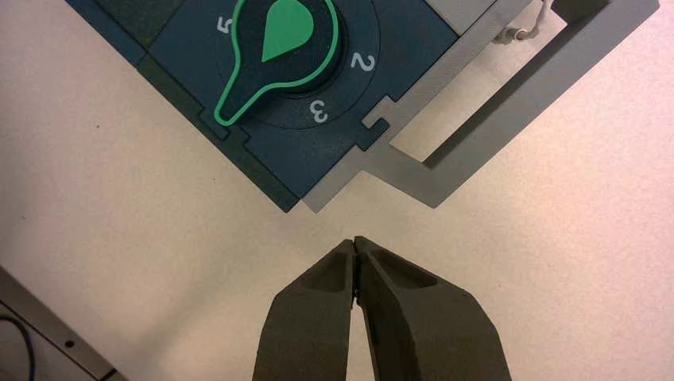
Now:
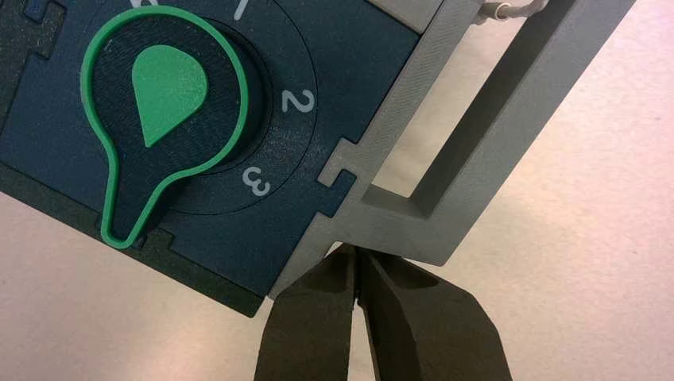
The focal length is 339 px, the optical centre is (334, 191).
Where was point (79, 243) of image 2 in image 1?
hidden
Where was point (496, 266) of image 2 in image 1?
[645, 258]
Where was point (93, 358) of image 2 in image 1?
[261, 264]
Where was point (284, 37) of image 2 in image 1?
moved
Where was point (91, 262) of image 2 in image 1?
hidden
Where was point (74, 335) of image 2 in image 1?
[252, 240]
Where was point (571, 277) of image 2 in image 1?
out of view
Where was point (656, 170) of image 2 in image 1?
out of view
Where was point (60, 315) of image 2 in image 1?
[246, 220]
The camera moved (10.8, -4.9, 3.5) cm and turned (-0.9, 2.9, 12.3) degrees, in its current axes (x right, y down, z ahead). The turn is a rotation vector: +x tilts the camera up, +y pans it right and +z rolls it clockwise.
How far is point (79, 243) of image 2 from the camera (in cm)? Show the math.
In image 1: hidden, so can't triangulate
Depth ≈ 21.1 cm
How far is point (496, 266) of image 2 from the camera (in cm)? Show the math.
In image 1: (645, 258)
Lens distortion: small
With the camera's turn undone = (645, 258) rotated by (0.9, -2.9, -12.3) degrees = (621, 187)
Disparity in x = 621 - 496 = 125 px
Pixels from centre = 621 - 334 = 287 px
Depth = (focal length * move right - pixels from centre * move ahead) / disparity = (339 * 10.8 - 287 * 3.5) / 125 = (3661.2 - 1004.5) / 125 = 2656.7 / 125 = 21.3 cm
